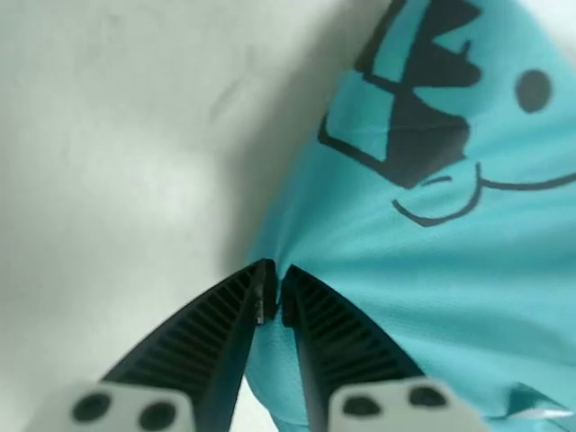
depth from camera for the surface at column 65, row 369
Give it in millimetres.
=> 171 millimetres
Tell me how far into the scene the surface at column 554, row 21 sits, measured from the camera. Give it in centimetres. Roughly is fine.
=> 13 centimetres
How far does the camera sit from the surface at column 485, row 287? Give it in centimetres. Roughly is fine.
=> 15 centimetres
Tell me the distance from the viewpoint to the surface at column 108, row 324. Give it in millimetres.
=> 165 millimetres
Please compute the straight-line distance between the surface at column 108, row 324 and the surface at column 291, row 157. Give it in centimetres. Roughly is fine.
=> 10 centimetres
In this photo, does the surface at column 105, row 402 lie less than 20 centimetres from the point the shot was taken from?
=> Yes
